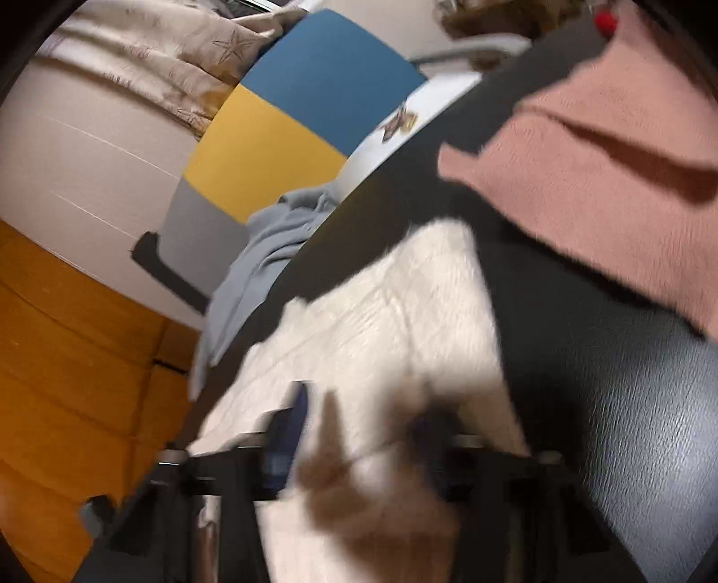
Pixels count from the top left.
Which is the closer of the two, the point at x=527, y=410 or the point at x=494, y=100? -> The point at x=527, y=410.
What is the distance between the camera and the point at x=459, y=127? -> 7.8 inches.
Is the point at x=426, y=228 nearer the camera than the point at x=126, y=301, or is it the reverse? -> The point at x=426, y=228.
